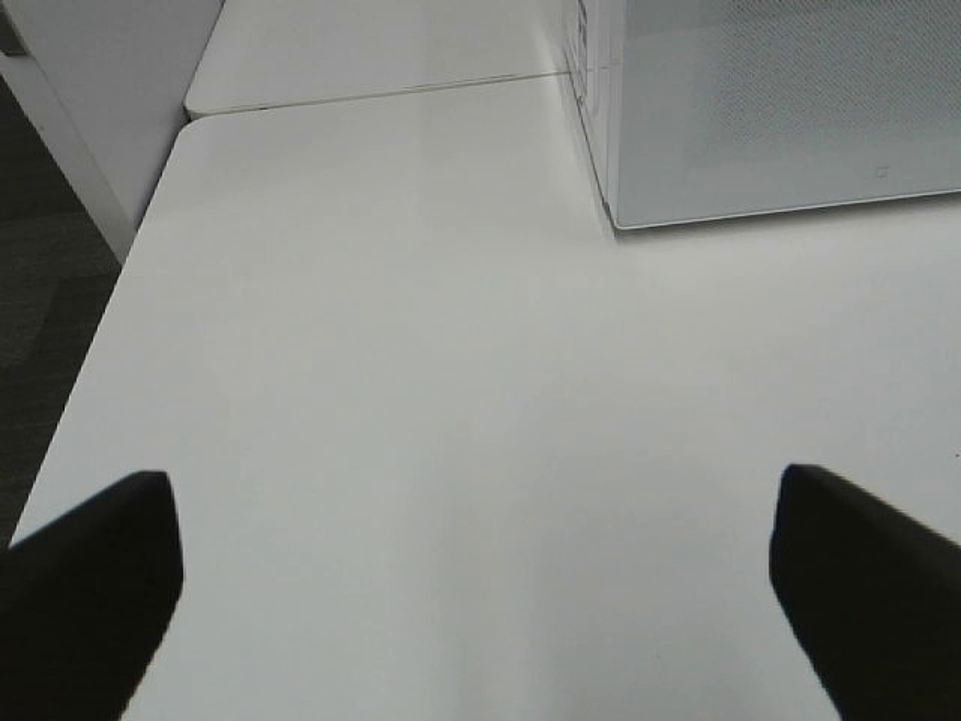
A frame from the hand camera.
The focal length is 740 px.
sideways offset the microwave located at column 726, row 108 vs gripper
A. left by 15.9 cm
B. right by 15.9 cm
B

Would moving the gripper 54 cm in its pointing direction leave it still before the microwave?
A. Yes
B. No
B

